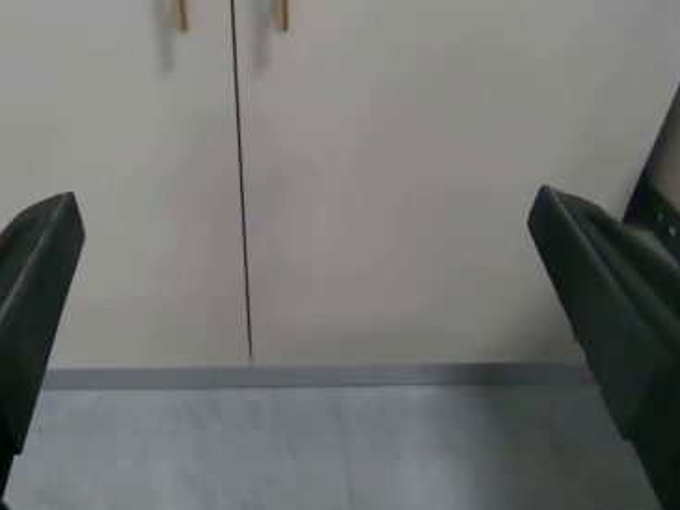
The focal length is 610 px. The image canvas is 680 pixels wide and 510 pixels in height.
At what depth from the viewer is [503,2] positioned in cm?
51.4

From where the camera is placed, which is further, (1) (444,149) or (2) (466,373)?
(2) (466,373)

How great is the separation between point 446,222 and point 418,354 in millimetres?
213

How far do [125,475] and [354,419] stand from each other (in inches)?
12.58

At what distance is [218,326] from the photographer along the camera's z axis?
28.79 inches

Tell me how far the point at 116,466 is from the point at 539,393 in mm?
603

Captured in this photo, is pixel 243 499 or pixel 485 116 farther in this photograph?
pixel 243 499

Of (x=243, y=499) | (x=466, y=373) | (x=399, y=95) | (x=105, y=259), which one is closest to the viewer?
(x=399, y=95)

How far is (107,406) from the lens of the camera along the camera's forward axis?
0.847 meters

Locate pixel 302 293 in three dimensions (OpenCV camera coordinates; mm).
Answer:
(-47, 44, 709)

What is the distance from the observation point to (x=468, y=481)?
0.814 m

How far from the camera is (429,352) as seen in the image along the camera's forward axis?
2.620 ft

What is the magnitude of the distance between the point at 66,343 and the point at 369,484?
1.395 ft

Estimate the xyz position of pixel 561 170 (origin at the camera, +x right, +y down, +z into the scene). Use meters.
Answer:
(0.216, -0.084, 0.631)

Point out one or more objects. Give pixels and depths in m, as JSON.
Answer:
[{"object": "pale cabinet doors", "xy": [418, 116], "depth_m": 0.573}, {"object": "grey tiled floor", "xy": [304, 451], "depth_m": 0.827}]

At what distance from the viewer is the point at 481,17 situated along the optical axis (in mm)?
520

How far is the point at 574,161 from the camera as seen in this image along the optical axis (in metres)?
0.626

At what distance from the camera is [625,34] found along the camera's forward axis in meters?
0.545
